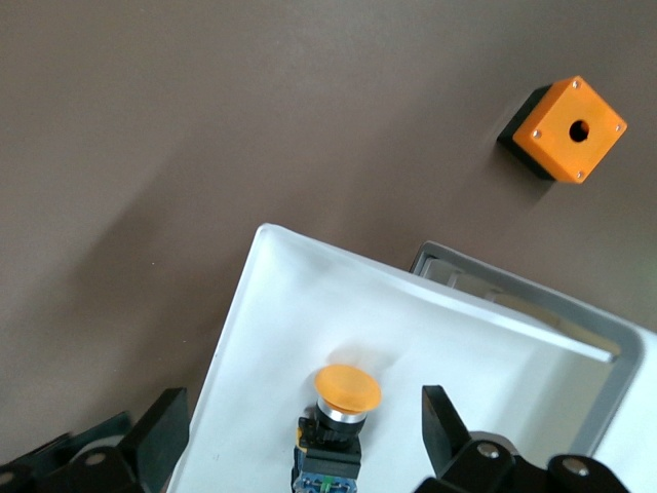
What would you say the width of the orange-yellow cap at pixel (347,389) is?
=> 3.8 centimetres
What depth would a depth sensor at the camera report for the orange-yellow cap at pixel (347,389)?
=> 22.1 centimetres
